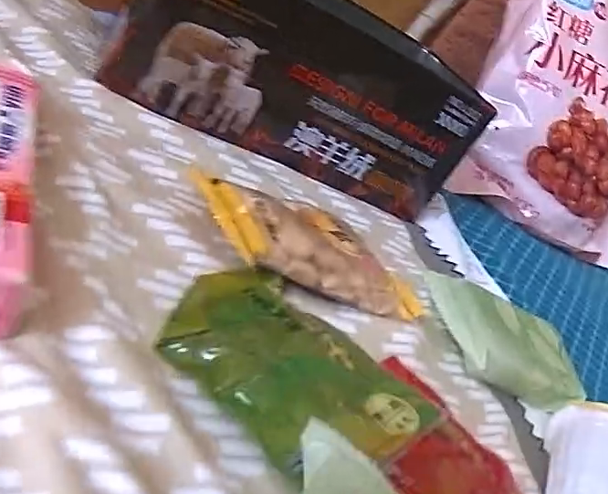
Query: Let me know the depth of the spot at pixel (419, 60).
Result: About 13.4 inches from the camera.
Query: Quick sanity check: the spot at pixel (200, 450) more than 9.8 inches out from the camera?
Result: no
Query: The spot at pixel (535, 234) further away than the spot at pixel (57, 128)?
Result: yes
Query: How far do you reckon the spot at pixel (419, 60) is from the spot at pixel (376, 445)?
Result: Around 8.5 inches, point to point.
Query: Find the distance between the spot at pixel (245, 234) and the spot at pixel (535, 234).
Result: roughly 12.9 inches
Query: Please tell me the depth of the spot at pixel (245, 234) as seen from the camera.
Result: About 9.4 inches from the camera.
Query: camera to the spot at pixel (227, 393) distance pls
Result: Its depth is about 7.3 inches.
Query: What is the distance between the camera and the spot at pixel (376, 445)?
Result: 7.7 inches or so.
